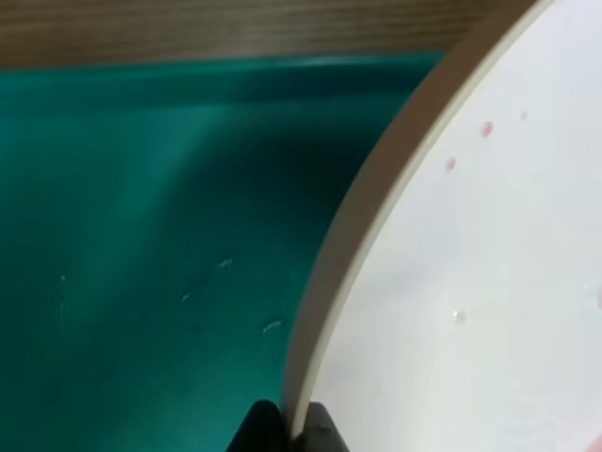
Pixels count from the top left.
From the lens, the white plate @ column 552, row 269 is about 13 cm away.
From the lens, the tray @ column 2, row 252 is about 22 cm away.
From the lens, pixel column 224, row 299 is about 24 cm away.
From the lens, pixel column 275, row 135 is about 24 cm away.
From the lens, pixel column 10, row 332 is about 22 cm away.
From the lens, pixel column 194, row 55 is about 23 cm away.
